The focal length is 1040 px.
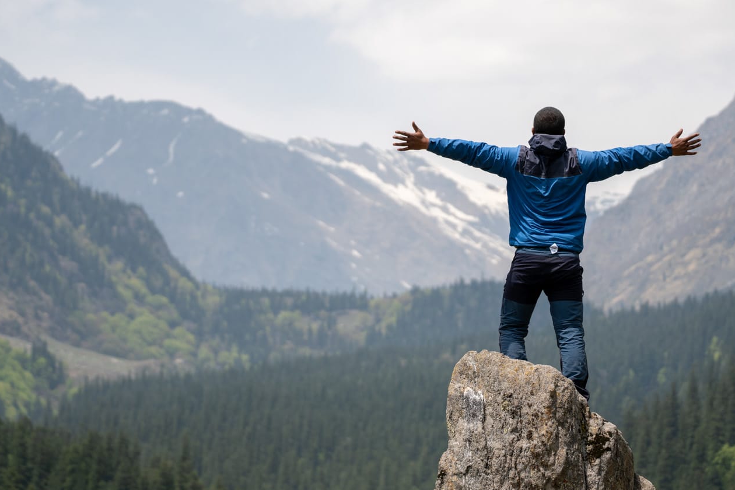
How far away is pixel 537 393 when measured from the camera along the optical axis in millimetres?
18177

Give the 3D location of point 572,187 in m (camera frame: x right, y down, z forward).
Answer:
(3.71, -1.04, 18.68)

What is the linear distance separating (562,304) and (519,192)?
2.18 metres

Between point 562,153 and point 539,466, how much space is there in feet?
18.2

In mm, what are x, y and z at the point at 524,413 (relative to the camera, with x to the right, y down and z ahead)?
(2753, 2954, 18253)

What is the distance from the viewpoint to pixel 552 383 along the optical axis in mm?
18151

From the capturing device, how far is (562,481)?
59.3ft

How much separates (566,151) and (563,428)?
16.1ft

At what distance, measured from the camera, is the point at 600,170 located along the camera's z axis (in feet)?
62.1

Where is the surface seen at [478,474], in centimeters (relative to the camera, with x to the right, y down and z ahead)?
(196, 406, 1845)

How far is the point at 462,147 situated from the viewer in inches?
729

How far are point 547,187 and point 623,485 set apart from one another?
568cm

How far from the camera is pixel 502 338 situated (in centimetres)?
1971

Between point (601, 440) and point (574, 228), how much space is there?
3.86 metres

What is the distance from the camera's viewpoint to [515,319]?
19.2 metres

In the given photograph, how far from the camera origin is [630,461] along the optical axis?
19.3m

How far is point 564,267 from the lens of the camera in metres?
18.5

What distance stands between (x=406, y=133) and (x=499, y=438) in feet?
18.5
